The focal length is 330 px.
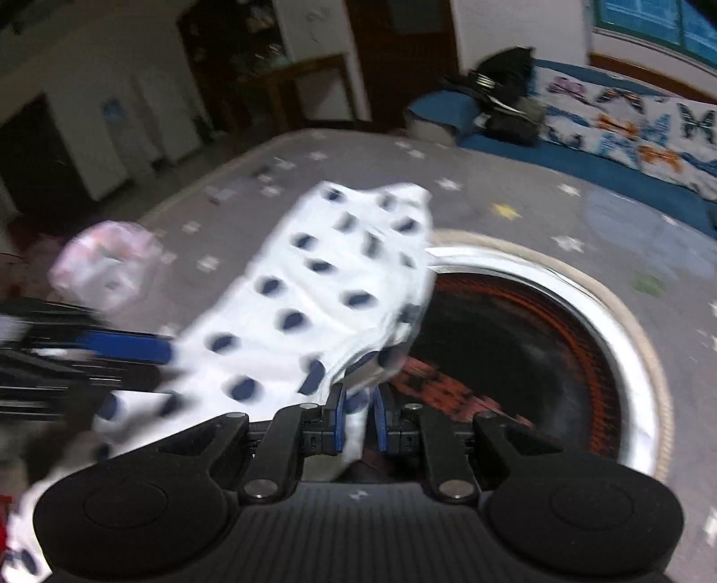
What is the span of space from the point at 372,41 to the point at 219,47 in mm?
2108

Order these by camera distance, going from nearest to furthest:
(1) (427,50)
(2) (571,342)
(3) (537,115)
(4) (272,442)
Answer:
(4) (272,442)
(2) (571,342)
(3) (537,115)
(1) (427,50)

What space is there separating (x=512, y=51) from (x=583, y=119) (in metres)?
0.545

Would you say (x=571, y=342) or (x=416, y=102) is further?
(x=416, y=102)

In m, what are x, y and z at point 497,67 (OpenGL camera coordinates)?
(0.747, 1.279, -1.279)

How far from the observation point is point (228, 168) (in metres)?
0.548

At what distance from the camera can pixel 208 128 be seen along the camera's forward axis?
355.2cm

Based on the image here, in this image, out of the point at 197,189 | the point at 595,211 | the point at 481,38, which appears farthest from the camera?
the point at 481,38

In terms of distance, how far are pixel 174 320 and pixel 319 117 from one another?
303.1 cm

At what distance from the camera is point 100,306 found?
0.322m

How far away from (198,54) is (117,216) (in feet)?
7.520

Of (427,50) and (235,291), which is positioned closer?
(235,291)

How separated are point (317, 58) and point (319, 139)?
210.8cm

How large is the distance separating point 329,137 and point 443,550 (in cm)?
61.8

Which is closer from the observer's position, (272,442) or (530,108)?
(272,442)

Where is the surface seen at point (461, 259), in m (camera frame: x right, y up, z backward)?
(0.086, 0.042, -0.258)

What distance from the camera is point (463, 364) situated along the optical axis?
0.648ft

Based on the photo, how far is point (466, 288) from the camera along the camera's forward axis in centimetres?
24.0

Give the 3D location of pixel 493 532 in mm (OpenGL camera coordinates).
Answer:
(23, -36, -43)

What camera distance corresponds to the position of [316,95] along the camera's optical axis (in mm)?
2523

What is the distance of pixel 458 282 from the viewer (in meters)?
0.245

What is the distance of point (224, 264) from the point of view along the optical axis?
1.038ft

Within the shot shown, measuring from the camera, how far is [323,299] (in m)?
0.254
